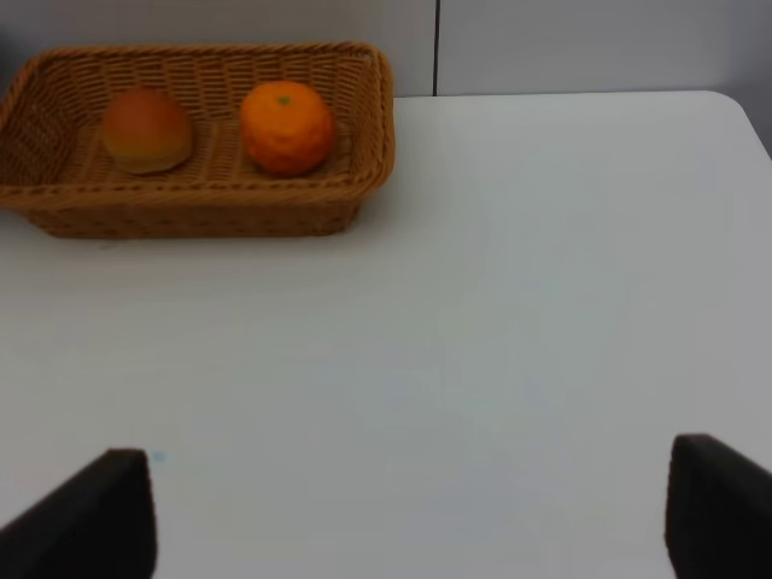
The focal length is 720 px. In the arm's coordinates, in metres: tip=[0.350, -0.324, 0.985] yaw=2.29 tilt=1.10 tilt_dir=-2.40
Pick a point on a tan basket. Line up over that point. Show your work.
Tan basket: pixel (375, 134)
Spot straight below the gripper: below the picture
Error right in the picture: about -0.017 m
Error up in the picture: about 0.378 m
Picture right, in the arm's axes = (cos(yaw), sin(yaw)) = (cos(2.29), sin(2.29)) = (-0.659, 0.752)
Picture up, in the arm's axes = (-sin(yaw), cos(yaw)) = (-0.752, -0.659)
Move = error right * picture right + error up * picture up = -0.017 * (-0.659, 0.752) + 0.378 * (-0.752, -0.659) = (-0.273, -0.262) m
Target = tip + move = (0.350, -0.324) + (-0.273, -0.262) = (0.077, -0.586) m
Distance to move = sqrt((-0.273)^2 + (-0.262)^2) = 0.378 m
Lined up before the move (within 0.02 m)? 0.378 >= 0.02, so no
